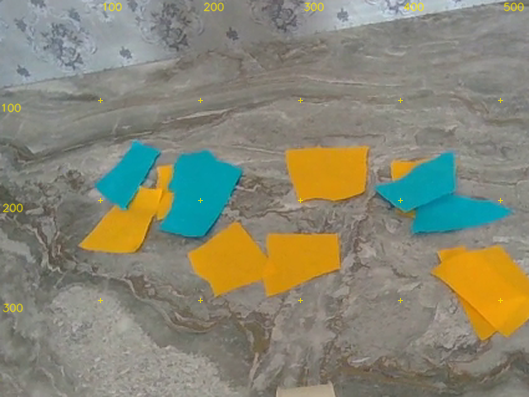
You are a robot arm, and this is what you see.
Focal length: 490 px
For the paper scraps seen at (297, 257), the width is 5 centimeters.
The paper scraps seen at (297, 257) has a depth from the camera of 34 centimeters.
